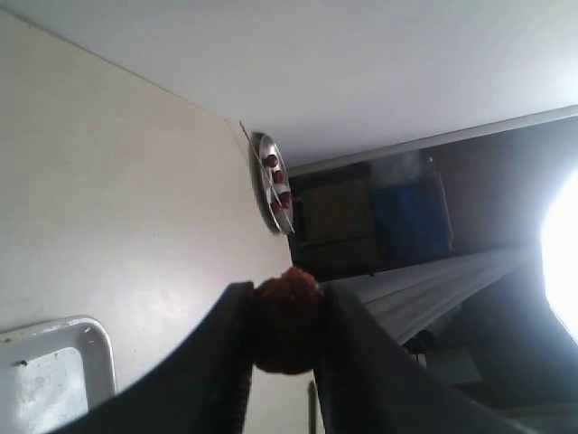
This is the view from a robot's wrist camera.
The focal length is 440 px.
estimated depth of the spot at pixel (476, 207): 3.22 meters
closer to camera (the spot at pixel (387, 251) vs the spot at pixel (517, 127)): the spot at pixel (517, 127)
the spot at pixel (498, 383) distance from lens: 3.04 meters
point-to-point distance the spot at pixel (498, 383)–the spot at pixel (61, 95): 3.41 meters
